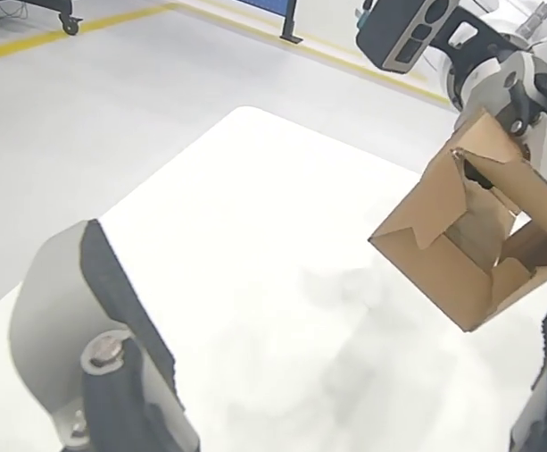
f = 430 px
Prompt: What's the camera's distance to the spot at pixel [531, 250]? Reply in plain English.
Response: Approximately 20.6 centimetres.

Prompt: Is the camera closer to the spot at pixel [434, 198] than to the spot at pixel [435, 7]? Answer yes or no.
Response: Yes.

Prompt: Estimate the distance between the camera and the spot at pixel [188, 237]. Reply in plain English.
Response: Somewhere near 47.4 centimetres.

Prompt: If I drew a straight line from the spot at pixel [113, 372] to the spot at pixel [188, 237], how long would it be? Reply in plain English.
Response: Around 39.9 centimetres, point to point.

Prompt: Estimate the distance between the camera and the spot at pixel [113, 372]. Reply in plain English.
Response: It's 8.0 centimetres away.

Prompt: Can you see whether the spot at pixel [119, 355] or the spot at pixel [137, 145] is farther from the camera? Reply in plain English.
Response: Looks like the spot at pixel [137, 145].

